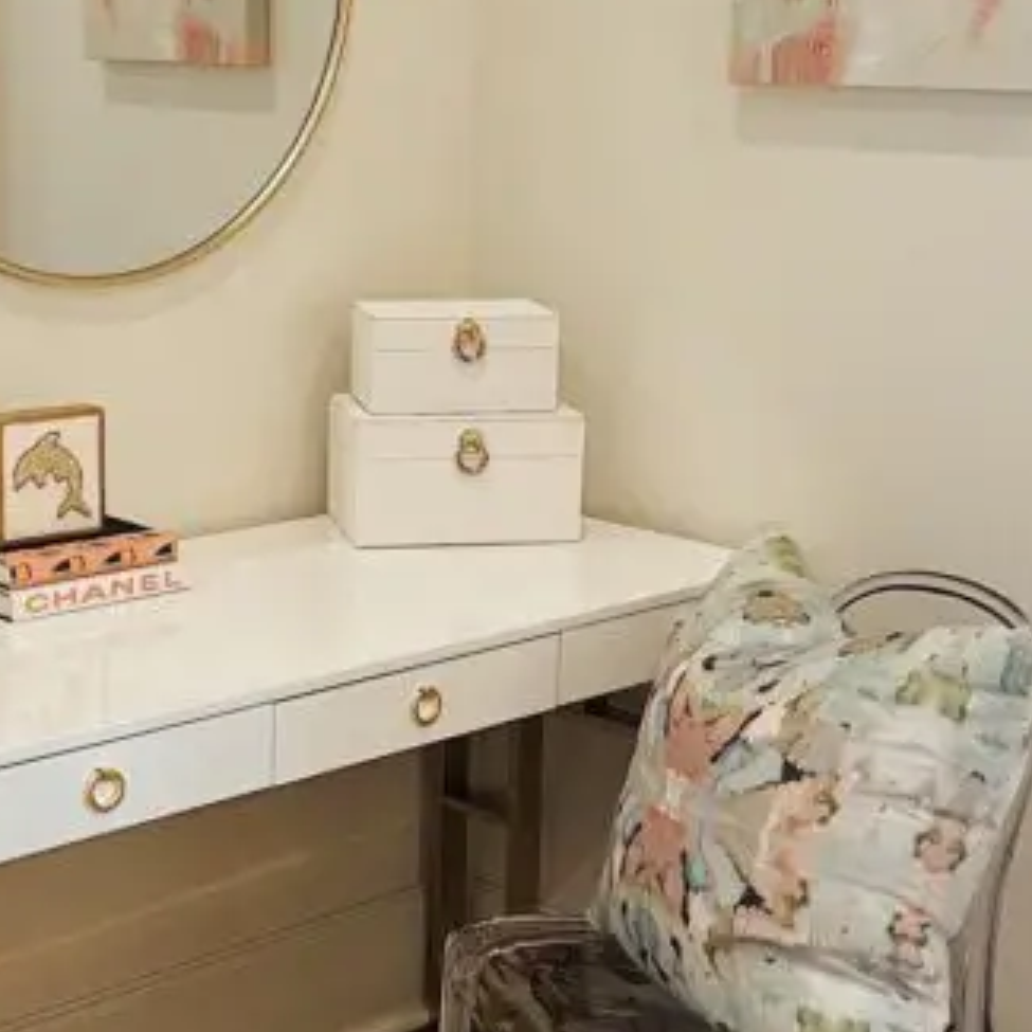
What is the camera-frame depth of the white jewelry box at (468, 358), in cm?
268.4
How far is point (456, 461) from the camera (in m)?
2.688
